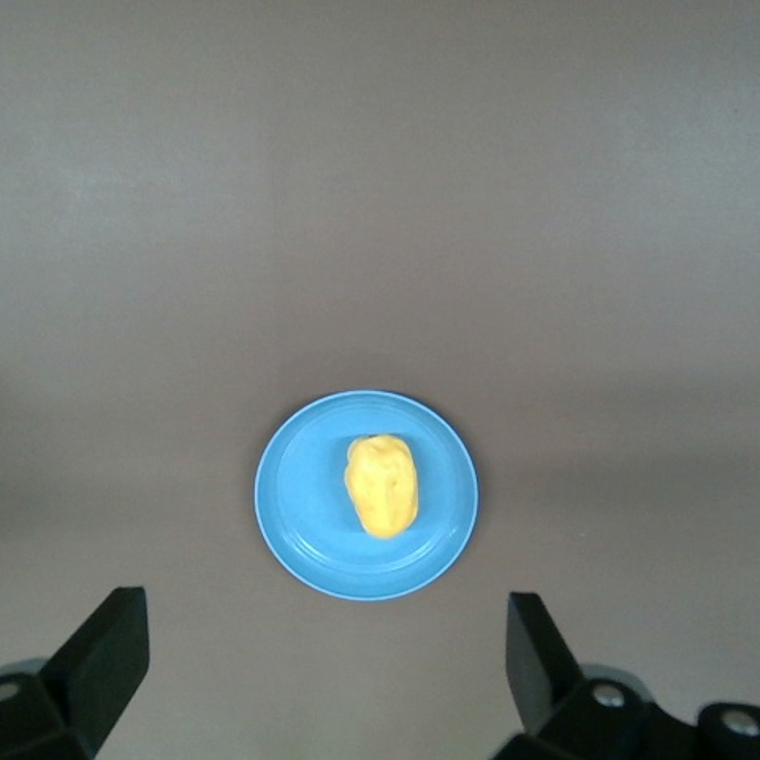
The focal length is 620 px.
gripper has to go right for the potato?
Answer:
Yes.
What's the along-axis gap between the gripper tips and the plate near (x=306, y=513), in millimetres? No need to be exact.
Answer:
390 mm along the approach axis.
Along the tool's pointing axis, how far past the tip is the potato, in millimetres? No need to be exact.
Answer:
The potato: 335 mm.
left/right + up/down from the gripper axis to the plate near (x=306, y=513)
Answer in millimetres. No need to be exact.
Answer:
Move 47 mm to the left and 107 mm down.
